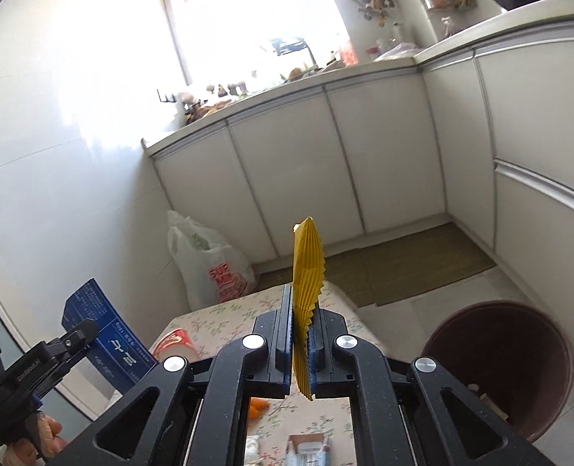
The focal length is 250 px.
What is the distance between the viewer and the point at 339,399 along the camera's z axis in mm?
307

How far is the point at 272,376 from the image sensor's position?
0.069 metres

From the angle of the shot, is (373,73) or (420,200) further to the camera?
(420,200)

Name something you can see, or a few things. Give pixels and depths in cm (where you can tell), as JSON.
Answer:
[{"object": "brown trash bin", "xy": [503, 369]}, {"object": "mat", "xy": [421, 266], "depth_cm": 86.1}, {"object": "yellow snack wrapper", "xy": [308, 279], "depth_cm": 9.6}]

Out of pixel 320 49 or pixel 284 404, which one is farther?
pixel 320 49

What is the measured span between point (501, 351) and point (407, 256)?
670 millimetres

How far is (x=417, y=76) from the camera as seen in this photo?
0.752 metres

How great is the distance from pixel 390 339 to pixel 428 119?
824 mm

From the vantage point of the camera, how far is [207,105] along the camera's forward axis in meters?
1.348

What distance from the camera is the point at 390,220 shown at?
1.026 metres

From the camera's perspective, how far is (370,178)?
957 millimetres

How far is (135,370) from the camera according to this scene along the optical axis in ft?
0.583

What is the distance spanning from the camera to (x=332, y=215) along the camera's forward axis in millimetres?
1043

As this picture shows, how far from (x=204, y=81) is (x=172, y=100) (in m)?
0.289

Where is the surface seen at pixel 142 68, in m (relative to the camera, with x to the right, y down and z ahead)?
(-0.784, -0.867, 0.972)

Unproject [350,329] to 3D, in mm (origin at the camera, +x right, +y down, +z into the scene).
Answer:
(116, 179, 433)

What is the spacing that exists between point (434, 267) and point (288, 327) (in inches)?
36.30

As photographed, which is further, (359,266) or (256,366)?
(359,266)
